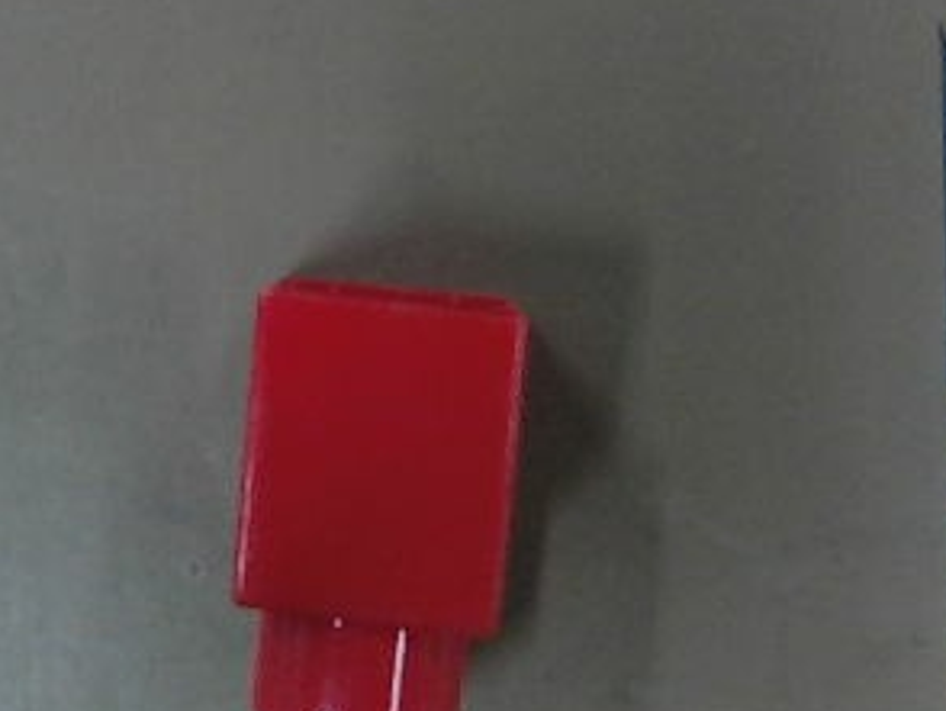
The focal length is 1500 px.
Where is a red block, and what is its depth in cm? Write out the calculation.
Pixel: (384, 406)
Opposite edges: (242, 516), (508, 539)
Apparent span = sqrt((508 - 242)^2 + (539 - 516)^2) = 267 px
Real span: about 3.0 cm
Distance = focal length * real span / apparent span = 1500 * 3.0 / 267 = 16.9 cm
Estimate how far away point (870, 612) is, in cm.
20.0
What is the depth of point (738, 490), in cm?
19.9
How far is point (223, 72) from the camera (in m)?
0.199
